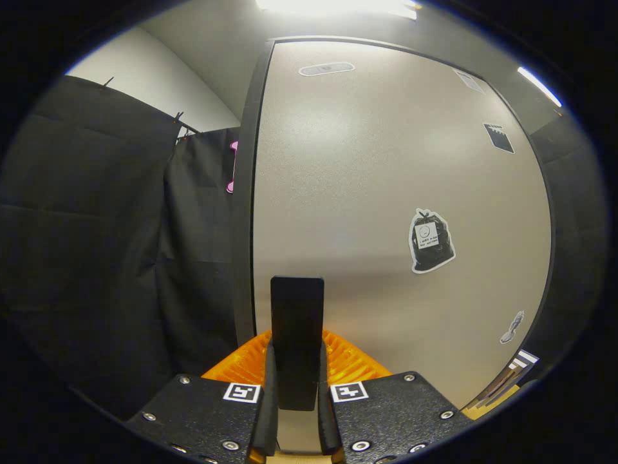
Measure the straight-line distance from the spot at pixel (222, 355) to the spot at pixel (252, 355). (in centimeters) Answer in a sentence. From the spot at pixel (222, 355) to the spot at pixel (252, 355) it is 79.4 cm.
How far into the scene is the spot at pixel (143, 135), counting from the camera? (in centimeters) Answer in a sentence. The spot at pixel (143, 135) has a depth from the camera of 71.3 cm.
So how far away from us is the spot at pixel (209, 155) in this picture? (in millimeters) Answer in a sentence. The spot at pixel (209, 155) appears at a camera distance of 989 mm.
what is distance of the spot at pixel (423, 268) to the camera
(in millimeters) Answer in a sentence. The range from the camera to the spot at pixel (423, 268) is 141 mm.
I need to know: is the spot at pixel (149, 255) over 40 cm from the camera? Yes.
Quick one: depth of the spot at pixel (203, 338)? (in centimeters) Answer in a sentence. Looking through the camera, the spot at pixel (203, 338) is about 66.1 cm away.
